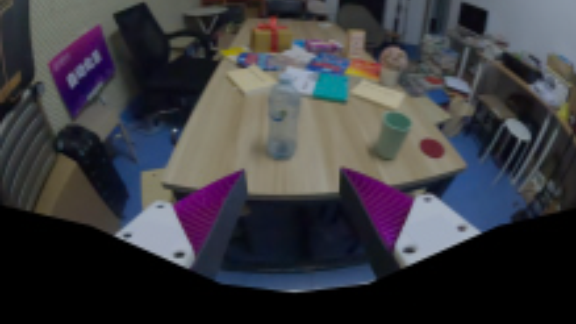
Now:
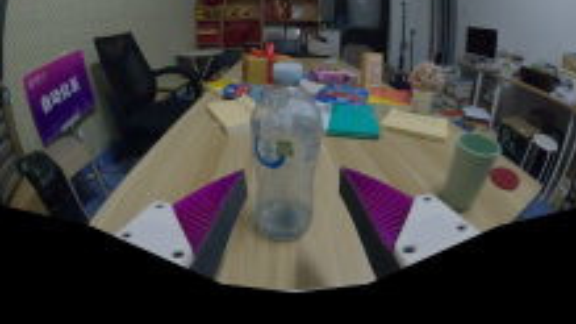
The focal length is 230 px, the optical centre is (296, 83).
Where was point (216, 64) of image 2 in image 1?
[221, 21]
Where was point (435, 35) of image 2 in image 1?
[431, 2]
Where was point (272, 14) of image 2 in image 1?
out of view
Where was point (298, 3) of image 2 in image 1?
out of view
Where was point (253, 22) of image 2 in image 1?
out of view
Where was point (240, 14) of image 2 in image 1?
out of view
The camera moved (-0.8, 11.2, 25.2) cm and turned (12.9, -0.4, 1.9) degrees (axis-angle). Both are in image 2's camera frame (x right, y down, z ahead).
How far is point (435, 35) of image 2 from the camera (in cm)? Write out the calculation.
In image 1: (431, 2)
Lens distortion: too large to triangulate
Depth ≈ 374.8 cm
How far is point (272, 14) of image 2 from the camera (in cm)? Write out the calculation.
In image 1: out of view, so can't triangulate
Depth ≈ 330.2 cm
